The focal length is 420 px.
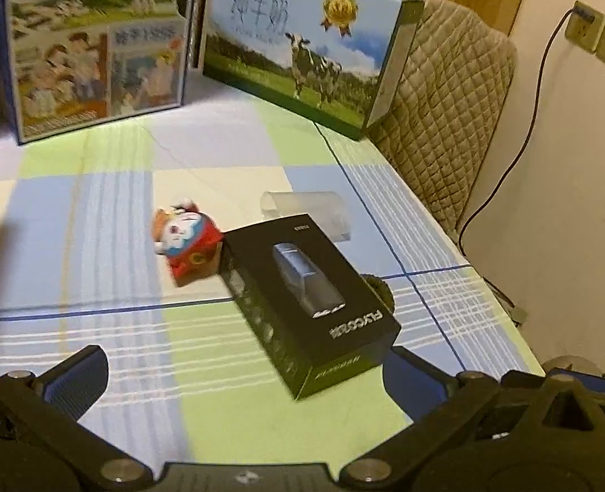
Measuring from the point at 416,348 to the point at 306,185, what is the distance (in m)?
0.216

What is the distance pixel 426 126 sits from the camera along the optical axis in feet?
2.654

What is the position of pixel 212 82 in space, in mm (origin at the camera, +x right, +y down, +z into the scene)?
(-133, -252, 602)

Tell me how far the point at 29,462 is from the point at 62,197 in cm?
36.2

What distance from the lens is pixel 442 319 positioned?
0.362m

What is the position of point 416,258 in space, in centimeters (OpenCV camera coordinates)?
(11.6, 1.3, 41.4)

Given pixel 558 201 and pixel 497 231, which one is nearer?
pixel 558 201

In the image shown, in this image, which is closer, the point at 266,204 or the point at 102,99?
the point at 266,204

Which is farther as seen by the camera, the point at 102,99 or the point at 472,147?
the point at 472,147

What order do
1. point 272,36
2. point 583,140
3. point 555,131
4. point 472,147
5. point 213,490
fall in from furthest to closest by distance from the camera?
point 472,147 > point 555,131 > point 583,140 > point 272,36 > point 213,490

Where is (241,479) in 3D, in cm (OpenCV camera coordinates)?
(-0.8, 3.6, 5.8)

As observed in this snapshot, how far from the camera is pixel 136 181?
0.395 metres

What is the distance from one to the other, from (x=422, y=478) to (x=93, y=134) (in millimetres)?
490

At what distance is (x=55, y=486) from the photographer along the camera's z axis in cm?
4.8

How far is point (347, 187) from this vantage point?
47.4 cm

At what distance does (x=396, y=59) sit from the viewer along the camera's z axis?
1.683 ft

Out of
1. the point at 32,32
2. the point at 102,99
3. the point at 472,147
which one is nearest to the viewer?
the point at 32,32

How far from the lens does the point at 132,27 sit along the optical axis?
0.396m

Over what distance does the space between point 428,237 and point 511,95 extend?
0.625m

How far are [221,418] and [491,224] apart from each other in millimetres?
890

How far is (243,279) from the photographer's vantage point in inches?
11.62

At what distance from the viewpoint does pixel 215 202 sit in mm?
401

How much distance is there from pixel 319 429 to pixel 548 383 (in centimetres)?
20.2
